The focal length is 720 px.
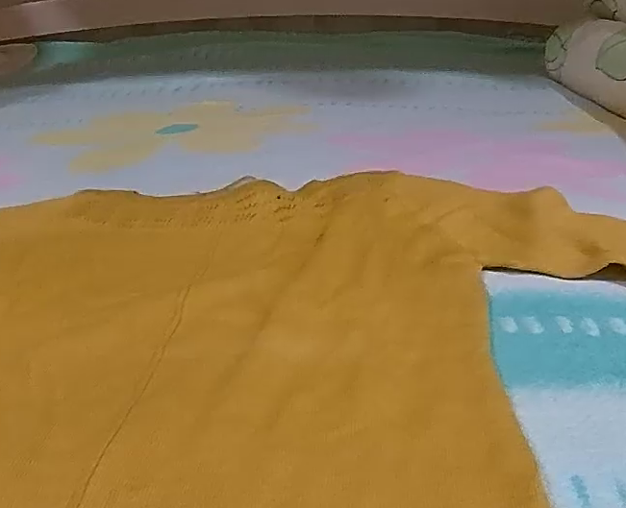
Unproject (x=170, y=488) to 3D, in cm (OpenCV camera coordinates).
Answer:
(-5.6, 9.0, 26.6)

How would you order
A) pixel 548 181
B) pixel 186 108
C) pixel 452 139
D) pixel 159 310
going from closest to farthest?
pixel 159 310
pixel 548 181
pixel 452 139
pixel 186 108

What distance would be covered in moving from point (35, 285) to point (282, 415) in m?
0.22

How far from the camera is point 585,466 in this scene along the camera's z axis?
0.880 ft

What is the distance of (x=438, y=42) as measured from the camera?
1.20 meters

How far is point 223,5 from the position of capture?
1.26m

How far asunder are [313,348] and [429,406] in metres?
0.07

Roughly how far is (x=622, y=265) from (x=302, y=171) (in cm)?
29.3

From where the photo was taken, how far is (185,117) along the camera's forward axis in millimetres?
834

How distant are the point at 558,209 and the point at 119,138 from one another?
1.571 ft

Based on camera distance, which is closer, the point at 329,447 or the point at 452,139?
the point at 329,447

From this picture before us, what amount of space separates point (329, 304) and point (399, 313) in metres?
0.04

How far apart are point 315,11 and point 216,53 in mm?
212

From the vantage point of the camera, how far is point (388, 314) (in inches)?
15.09

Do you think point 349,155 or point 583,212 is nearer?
point 583,212

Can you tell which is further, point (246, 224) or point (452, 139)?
point (452, 139)

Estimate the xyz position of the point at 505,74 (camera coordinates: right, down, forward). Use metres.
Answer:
(0.278, -0.272, 1.018)

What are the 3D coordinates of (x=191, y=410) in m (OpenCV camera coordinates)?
(-0.054, 0.069, 0.312)

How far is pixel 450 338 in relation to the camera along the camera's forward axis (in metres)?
0.36

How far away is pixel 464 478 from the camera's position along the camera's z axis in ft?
0.87

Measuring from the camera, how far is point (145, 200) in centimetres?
57.0

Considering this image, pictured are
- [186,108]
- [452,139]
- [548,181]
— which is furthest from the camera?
[186,108]

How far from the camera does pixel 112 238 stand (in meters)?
0.50
